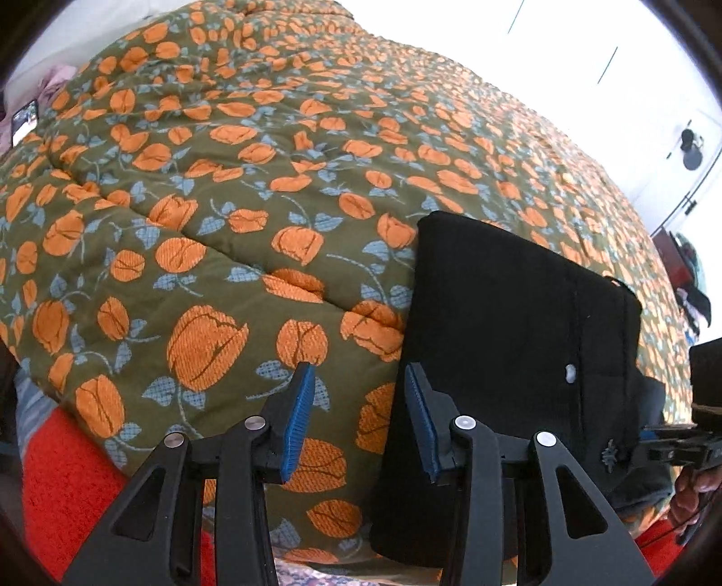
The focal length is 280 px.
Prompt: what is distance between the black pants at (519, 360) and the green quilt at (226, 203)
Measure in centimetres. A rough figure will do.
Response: 25

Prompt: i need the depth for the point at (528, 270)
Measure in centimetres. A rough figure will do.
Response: 21

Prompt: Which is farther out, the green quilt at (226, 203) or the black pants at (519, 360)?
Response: green quilt

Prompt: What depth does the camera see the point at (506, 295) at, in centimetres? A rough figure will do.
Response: 19

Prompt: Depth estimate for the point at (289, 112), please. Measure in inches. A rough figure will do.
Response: 12

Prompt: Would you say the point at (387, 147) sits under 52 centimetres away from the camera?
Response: yes

